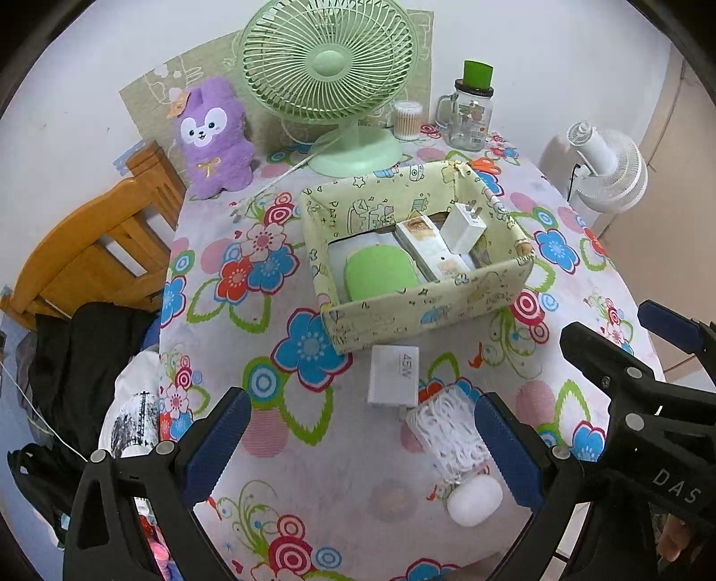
Q1. Can you tell how far the spot at (291,417) is from the camera?
A1. 25.6 cm

Q2. How far does the camera sit from the spot at (271,456)?
A2. 23.8 cm

Q3. Range to the spot at (431,426)?
A3. 23.0 cm

Q4. Looking at this photo, what's the depth of the spot at (504,209)?
A4. 23.2 cm

Q5. Is the distance from the camera to the spot at (175,145) greater than the distance to the spot at (381,429)? Return a boolean.
A5. true

Q6. Could you estimate how far the spot at (126,356) is from the camera?
A6. 52.6 cm

